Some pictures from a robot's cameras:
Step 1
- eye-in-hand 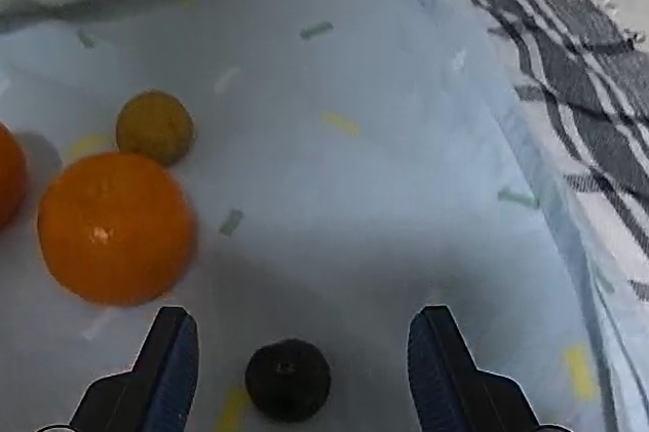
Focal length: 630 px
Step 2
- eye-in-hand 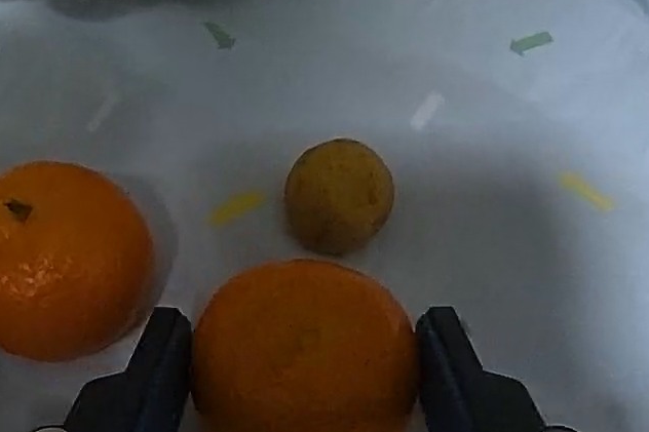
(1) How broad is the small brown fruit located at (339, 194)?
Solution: 2.8 centimetres
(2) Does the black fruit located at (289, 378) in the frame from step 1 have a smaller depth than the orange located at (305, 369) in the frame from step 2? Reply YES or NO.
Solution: NO
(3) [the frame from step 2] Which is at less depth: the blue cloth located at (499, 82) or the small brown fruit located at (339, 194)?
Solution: the small brown fruit
